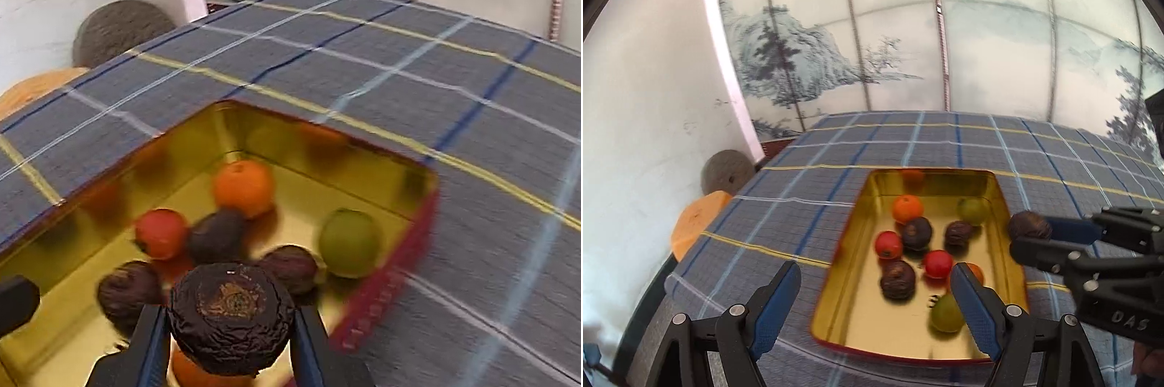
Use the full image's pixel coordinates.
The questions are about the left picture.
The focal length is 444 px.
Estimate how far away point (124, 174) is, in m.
0.286
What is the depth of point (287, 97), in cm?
40.4
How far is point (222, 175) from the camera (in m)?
0.283
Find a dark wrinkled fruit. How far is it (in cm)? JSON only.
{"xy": [232, 319], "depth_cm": 11.1}
